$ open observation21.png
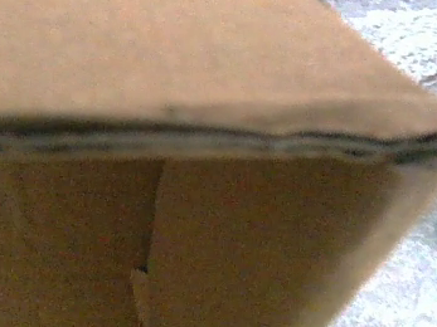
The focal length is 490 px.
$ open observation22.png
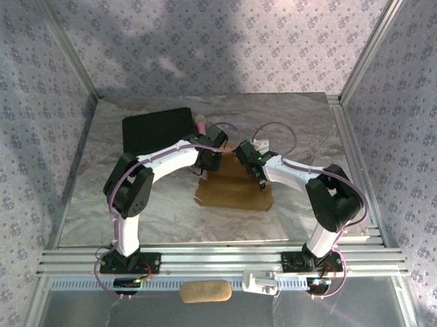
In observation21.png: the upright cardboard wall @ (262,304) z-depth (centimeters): 4.9
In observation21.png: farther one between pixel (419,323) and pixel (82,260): pixel (419,323)
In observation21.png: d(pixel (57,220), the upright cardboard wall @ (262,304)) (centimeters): 8.0
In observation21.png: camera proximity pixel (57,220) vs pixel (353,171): pixel (353,171)
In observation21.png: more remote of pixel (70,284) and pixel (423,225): pixel (423,225)
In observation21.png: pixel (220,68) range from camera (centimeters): 4.6
